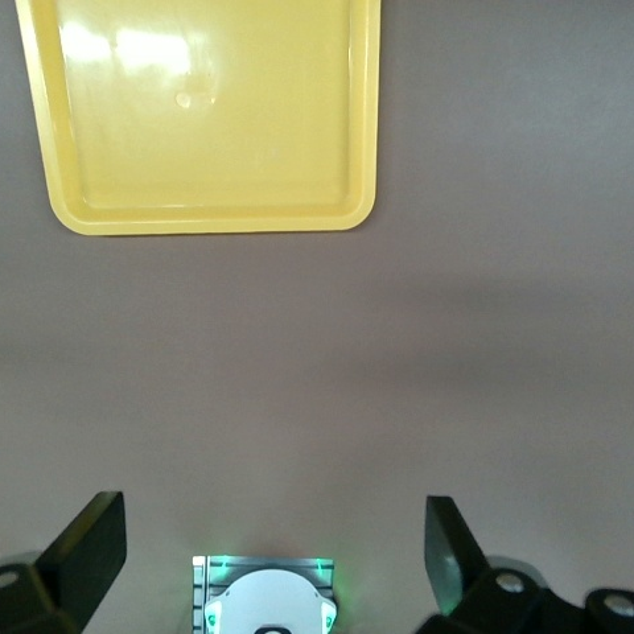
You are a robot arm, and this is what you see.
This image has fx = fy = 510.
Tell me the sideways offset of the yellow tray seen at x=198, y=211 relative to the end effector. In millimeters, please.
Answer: Around 109 mm left.
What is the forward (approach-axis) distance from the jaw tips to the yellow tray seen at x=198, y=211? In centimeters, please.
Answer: Close to 40.4 cm.
